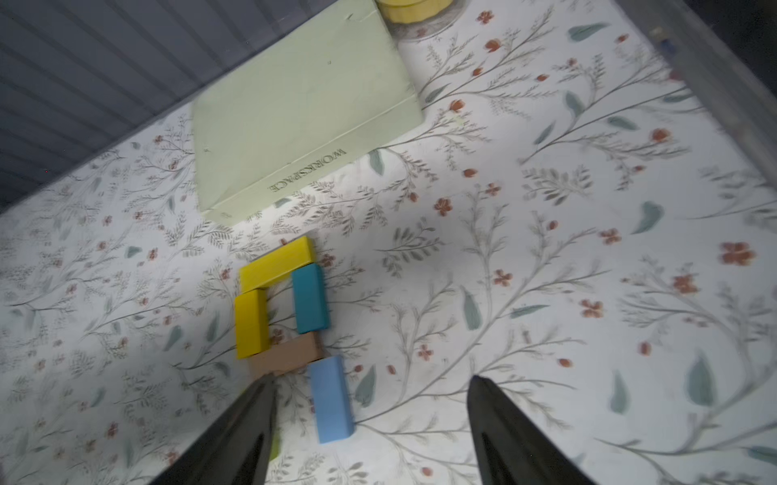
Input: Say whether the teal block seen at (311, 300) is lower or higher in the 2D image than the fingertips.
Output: Higher.
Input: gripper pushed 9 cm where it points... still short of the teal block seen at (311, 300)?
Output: Yes.
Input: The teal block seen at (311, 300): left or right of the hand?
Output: Left.
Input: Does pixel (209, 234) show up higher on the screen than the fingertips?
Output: Yes.
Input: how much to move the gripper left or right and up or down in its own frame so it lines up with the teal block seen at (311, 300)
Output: Left 6.6 cm, down 8.2 cm.
